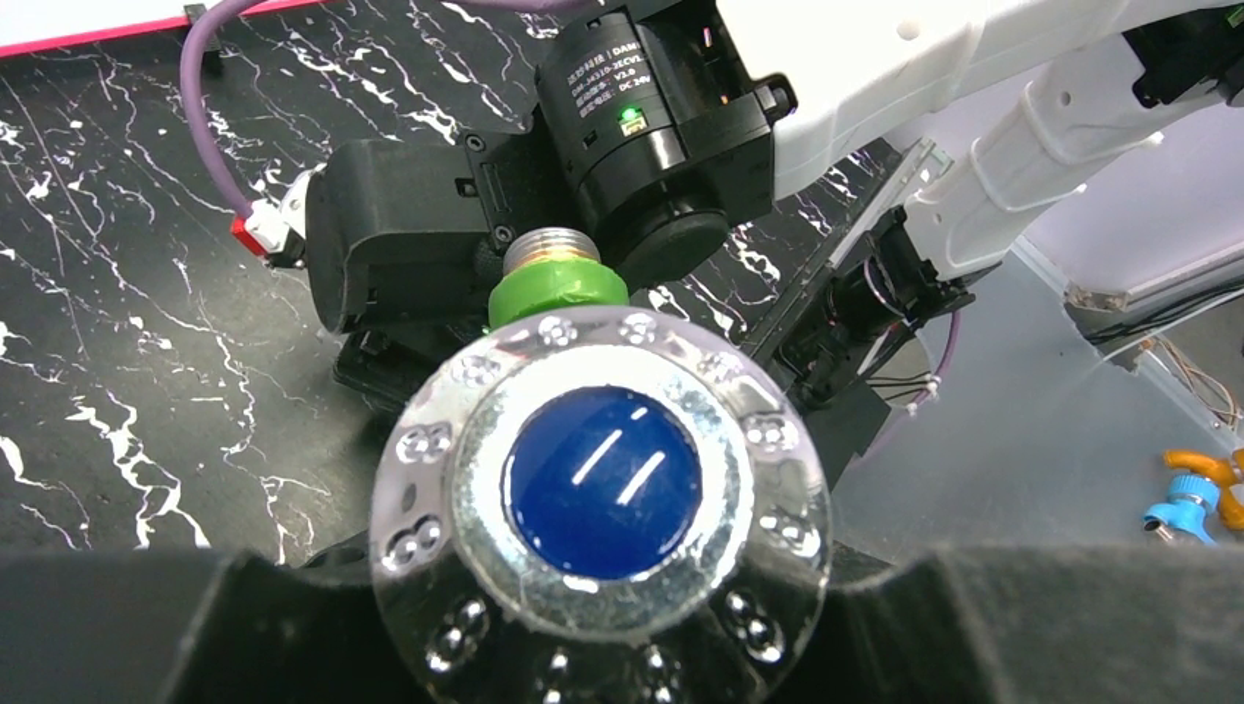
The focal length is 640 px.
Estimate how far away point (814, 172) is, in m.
0.218
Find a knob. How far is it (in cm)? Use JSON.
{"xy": [597, 539], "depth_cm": 6.1}
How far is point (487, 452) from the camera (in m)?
0.065
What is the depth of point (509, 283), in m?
0.119
